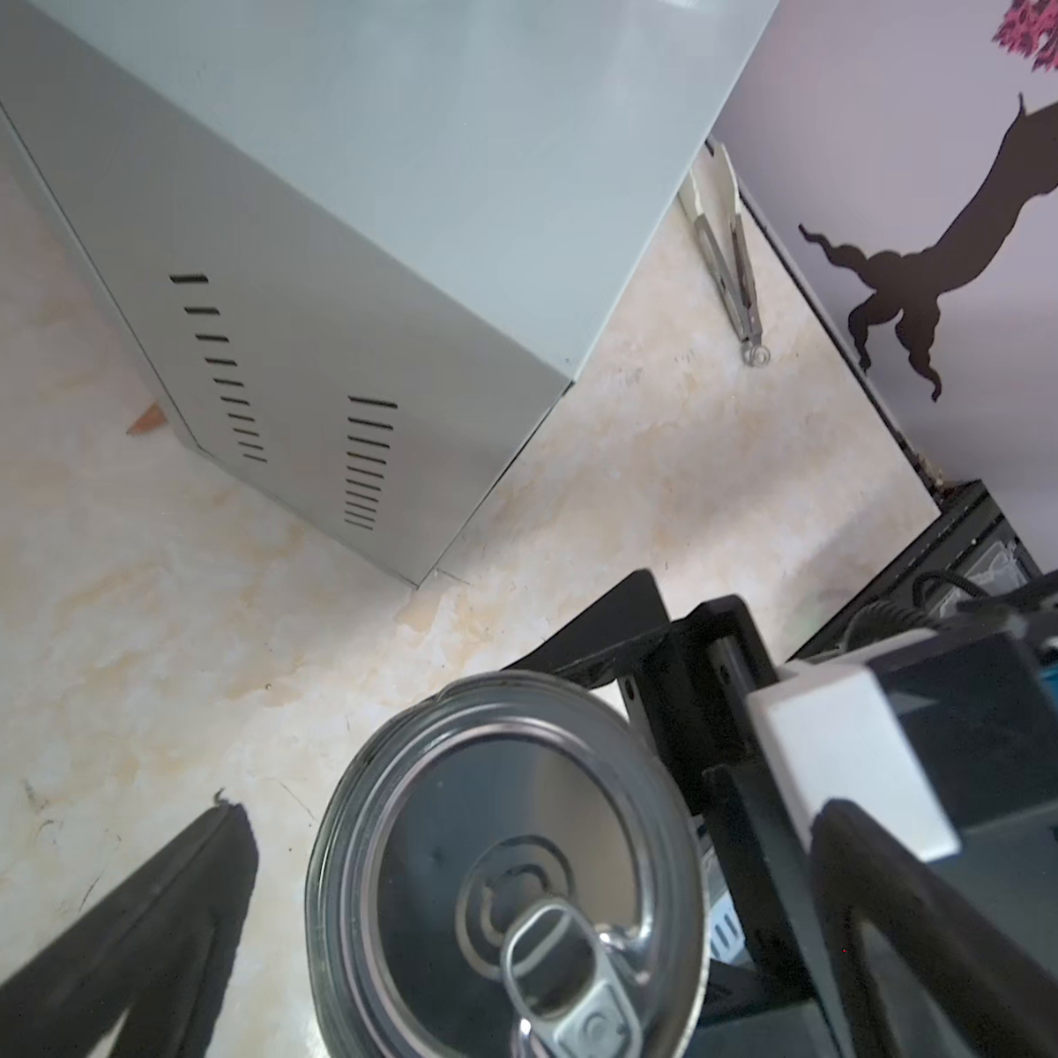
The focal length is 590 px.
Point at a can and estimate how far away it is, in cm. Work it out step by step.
Position in the image: (508, 813)
Endpoints: (310, 864), (700, 864)
Span in the image = 700 - 310 = 390 px
True span ≈ 8.7 cm
Distance from the camera = focal length * true span / span in the image = 590 * 8.7 / 390 = 13.2 cm
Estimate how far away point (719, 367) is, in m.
0.625
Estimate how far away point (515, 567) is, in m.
0.503
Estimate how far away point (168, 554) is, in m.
0.427
